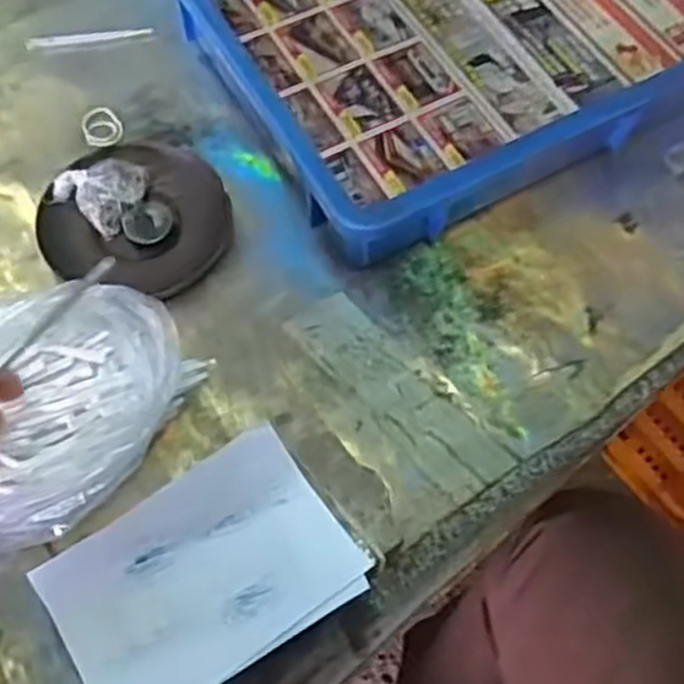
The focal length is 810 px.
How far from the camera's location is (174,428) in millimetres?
452

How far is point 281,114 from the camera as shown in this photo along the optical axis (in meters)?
0.460

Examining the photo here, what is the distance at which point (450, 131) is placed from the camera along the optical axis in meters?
0.545

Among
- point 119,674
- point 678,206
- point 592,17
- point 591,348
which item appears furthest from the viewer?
point 592,17

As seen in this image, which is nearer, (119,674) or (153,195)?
(119,674)

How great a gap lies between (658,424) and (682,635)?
445 millimetres

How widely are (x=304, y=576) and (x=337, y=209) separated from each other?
0.634 feet

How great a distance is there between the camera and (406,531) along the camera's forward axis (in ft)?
1.470

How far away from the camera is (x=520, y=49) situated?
580 mm

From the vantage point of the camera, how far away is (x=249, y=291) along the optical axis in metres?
0.498

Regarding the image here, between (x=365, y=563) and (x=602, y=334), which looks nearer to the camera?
(x=365, y=563)

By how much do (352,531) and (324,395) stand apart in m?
0.094

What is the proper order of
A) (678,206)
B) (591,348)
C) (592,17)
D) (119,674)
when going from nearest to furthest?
1. (119,674)
2. (591,348)
3. (678,206)
4. (592,17)

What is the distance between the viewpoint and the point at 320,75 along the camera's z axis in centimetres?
56.5

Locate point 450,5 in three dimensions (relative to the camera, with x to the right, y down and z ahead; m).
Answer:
(0.080, -0.250, 0.590)

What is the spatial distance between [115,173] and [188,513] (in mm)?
226

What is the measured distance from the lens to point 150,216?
1.636 ft

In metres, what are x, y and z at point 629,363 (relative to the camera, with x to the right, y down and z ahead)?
(0.169, 0.012, 0.482)

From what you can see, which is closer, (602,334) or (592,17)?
(602,334)

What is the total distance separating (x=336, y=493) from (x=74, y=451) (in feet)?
0.442

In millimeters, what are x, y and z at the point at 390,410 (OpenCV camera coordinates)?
(28, 39, 468)

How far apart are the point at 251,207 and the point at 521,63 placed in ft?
0.740

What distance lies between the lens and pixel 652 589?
498mm
